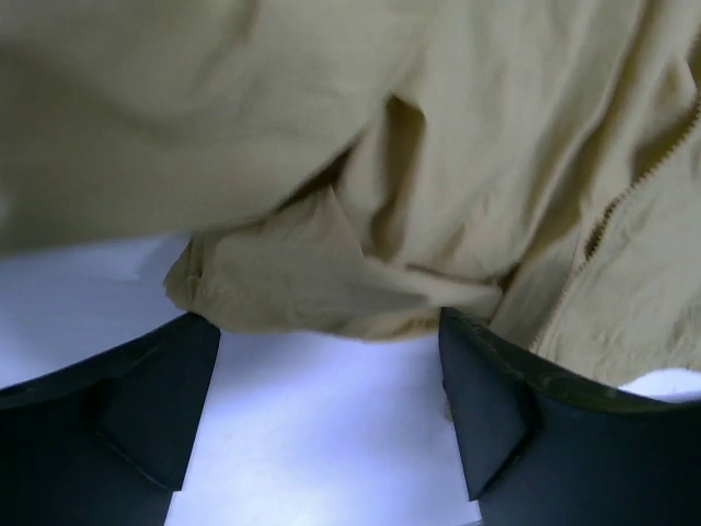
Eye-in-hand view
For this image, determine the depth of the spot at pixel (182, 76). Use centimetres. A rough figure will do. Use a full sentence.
The spot at pixel (182, 76) lies at roughly 12 centimetres from the camera.

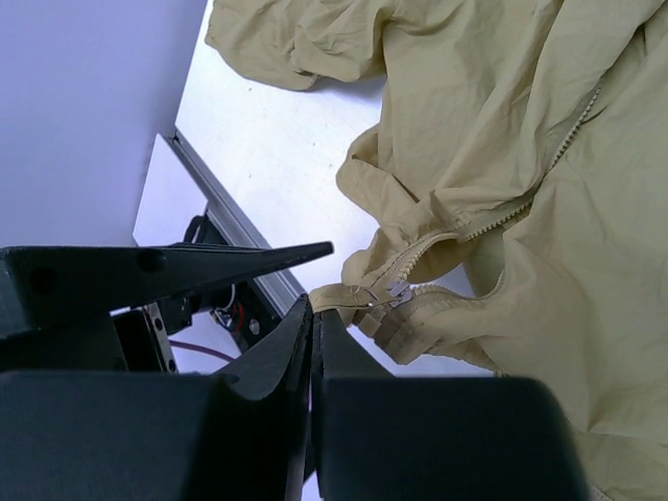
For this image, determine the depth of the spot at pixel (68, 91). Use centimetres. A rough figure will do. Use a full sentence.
The spot at pixel (68, 91) lies at roughly 56 centimetres from the camera.

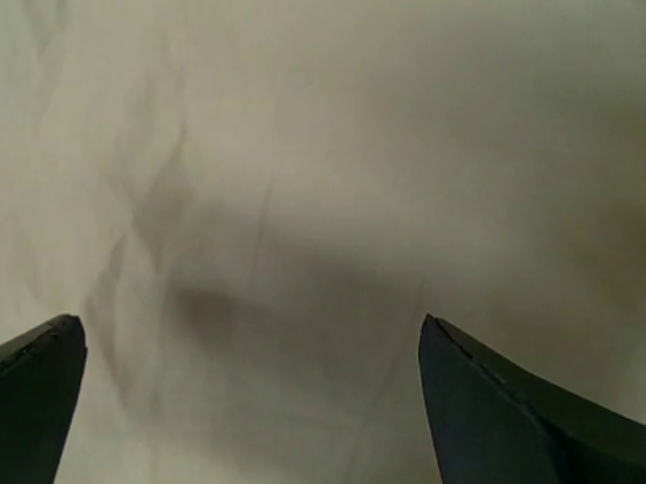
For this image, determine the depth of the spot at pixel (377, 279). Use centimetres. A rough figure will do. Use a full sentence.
The spot at pixel (377, 279) lies at roughly 17 centimetres from the camera.

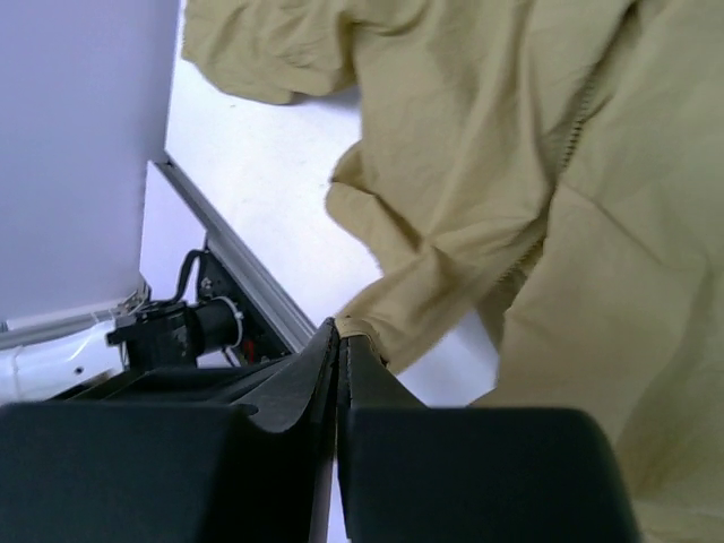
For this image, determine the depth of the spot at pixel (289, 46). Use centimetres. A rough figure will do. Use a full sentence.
The spot at pixel (289, 46) lies at roughly 30 centimetres from the camera.

